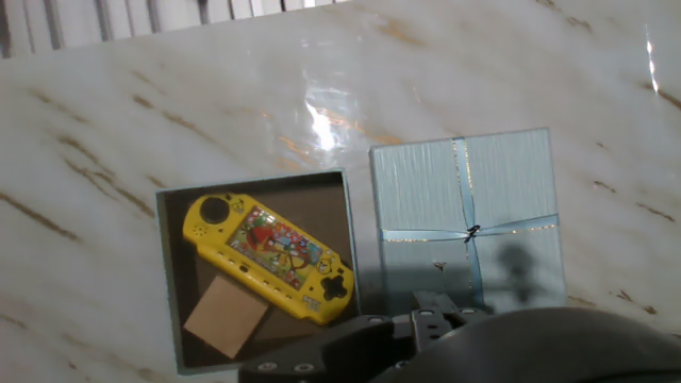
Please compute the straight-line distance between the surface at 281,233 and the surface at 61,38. 261 mm
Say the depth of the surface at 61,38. 428 mm
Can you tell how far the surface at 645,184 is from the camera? 438 mm
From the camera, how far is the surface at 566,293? 438 mm
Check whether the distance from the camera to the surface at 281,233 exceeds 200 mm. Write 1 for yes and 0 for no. 1
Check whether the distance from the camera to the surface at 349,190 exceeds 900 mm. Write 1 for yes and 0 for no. 0
